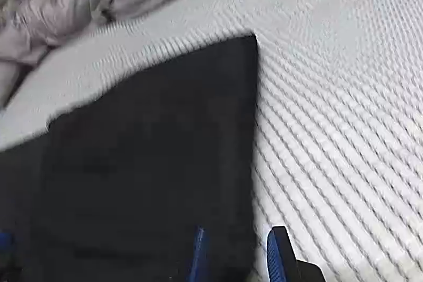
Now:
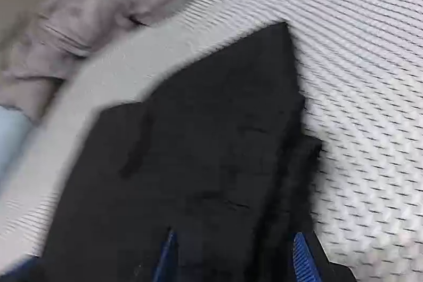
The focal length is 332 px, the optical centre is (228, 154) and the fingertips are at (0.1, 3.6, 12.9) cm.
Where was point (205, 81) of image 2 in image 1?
[172, 82]
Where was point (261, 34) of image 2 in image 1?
[228, 43]
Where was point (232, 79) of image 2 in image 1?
[197, 81]
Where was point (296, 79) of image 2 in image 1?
[257, 87]
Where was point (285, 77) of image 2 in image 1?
[247, 85]
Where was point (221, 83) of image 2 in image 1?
[187, 85]
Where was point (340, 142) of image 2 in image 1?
[293, 151]
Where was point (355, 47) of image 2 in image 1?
[316, 64]
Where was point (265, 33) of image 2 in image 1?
[231, 42]
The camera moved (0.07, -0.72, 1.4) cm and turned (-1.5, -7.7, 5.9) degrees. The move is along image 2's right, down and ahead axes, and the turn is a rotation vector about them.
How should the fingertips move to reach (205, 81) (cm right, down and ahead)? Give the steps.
Match in image 1: (172, 82)
Lens distortion: small
With the camera's turn undone = (172, 82) rotated by (1.5, 7.7, -5.9) degrees = (209, 78)
Parallax in x = 209 - 205 = 4 px, too small to triangulate
Estimated depth ~ 31.3 cm
Right of the camera = (x - centre x) * depth / focal length = (205 - 228) * 31.3 / 332 = -2.2 cm
Down from the camera = (y - centre y) * depth / focal length = (81 - 154) * 31.3 / 332 = -6.9 cm
From the fingertips = (right, down, depth) - fingertips = (-2.2, -6.9, 31.3) - (0.1, 3.6, 12.9) = (-2.3, -10.5, 18.4) cm
Is that point where the fingertips would close? no
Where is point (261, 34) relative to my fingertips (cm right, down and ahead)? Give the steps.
Match in image 1: (228, 43)
Lens distortion: small
With the camera's turn undone = (228, 43) rotated by (1.5, 7.7, -5.9) degrees = (261, 31)
Parallax in y = 31 - 34 = -3 px, too small to triangulate
Estimated depth ~ 32.3 cm
Right of the camera ~ 3.4 cm
Down from the camera ~ -12.3 cm
From the fingertips = (right, down, depth) - fingertips = (3.4, -12.3, 32.3) - (0.1, 3.6, 12.9) = (3.3, -15.9, 19.4) cm
Is that point where the fingertips would close? no
